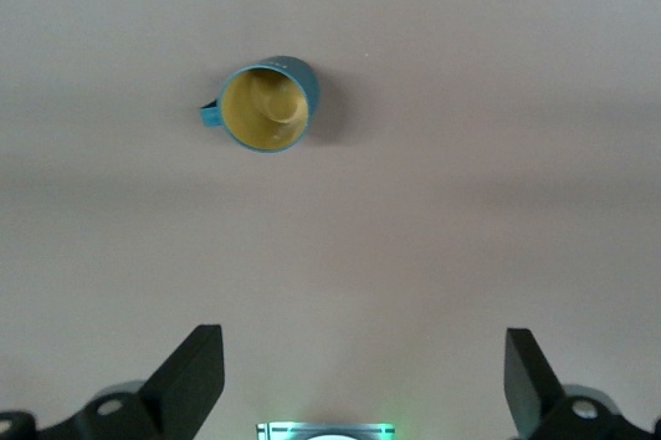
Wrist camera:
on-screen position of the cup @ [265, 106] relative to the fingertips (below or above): above
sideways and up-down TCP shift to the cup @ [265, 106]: 13 cm to the left; 8 cm up
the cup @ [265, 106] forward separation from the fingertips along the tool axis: 37 cm
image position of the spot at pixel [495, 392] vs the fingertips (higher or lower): lower
